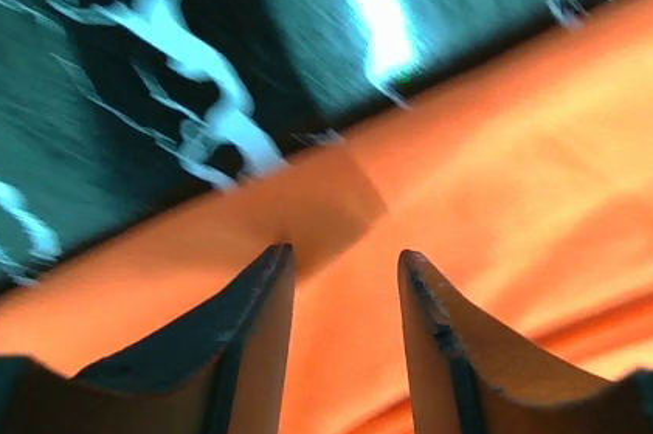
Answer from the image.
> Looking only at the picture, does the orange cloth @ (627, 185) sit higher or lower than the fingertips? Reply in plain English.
In the picture, the orange cloth @ (627, 185) appears higher than the fingertips.
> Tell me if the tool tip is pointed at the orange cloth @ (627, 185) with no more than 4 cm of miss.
No.
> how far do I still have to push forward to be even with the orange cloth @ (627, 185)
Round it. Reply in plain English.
The orange cloth @ (627, 185) lies ahead of the gripper tips, along the gripper axis, by 4 cm.
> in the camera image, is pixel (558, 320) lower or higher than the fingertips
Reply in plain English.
In the camera image, pixel (558, 320) appears lower than the fingertips.
